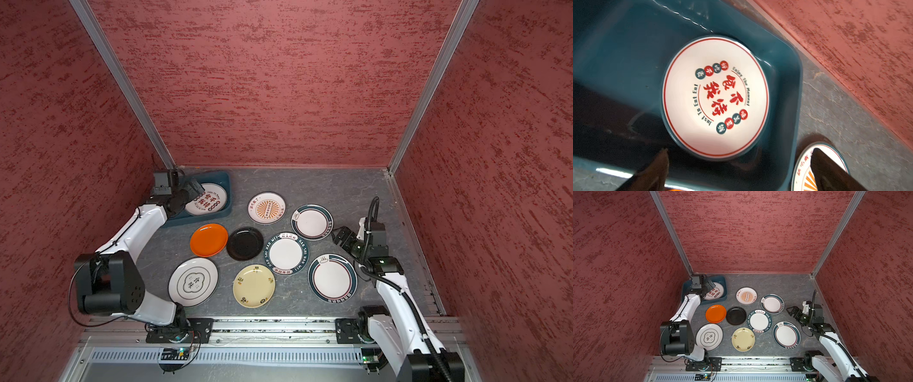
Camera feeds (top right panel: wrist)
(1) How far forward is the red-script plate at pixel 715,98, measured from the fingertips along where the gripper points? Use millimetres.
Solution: The forward offset of the red-script plate at pixel 715,98 from the gripper's fingertips along the approach axis is 156 mm.
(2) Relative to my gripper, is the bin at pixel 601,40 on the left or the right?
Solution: To line up with the bin at pixel 601,40, the gripper must shift left.
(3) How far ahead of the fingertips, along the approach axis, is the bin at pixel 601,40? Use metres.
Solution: The gripper's remaining advance to be level with the bin at pixel 601,40 is 0.157 m.
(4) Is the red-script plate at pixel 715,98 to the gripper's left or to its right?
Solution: The side of the gripper that the red-script plate at pixel 715,98 is on is the left.
